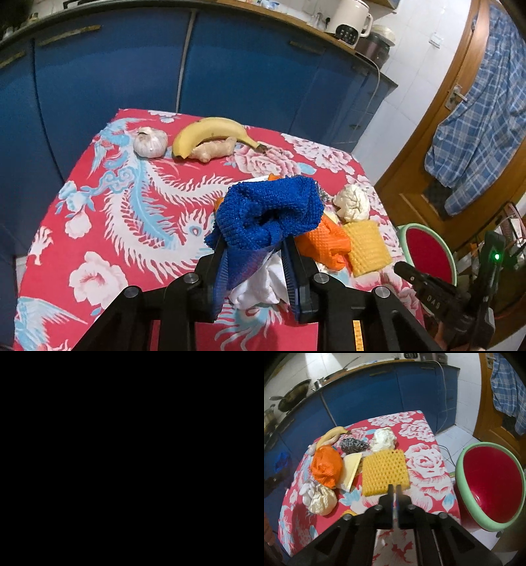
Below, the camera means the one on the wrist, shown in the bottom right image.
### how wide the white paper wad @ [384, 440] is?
I'd estimate 54 millimeters.

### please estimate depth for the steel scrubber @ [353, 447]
229 millimeters or so.

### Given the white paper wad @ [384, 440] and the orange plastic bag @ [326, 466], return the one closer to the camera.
The nearer one is the orange plastic bag.

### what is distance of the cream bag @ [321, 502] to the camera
I'd estimate 128 millimeters.

